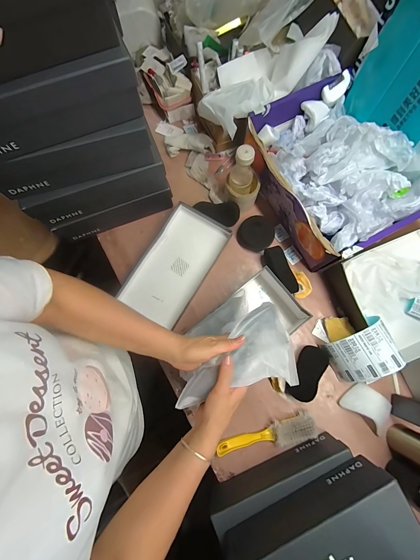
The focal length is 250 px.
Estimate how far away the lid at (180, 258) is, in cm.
65.0
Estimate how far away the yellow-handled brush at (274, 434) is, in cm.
56.3
